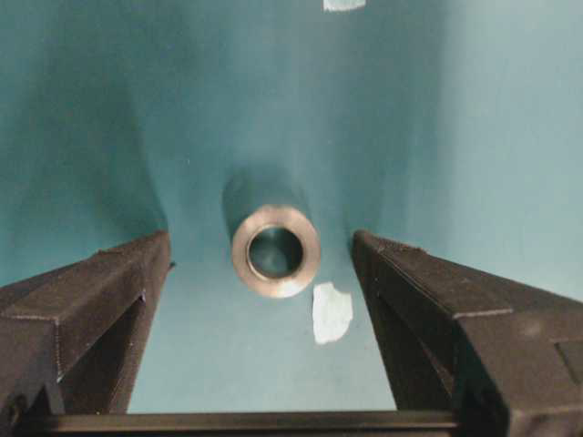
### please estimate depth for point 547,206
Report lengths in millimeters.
Maybe 167 millimeters.

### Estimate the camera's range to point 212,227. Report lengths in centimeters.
Estimated at 16.6 centimeters.

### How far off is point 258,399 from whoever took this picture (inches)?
The depth is 6.9 inches.

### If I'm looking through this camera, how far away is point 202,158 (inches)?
It's roughly 6.4 inches from the lens.

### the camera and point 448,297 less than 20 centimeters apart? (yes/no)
yes

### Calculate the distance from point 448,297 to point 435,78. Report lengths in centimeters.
I'd say 7.8 centimeters.

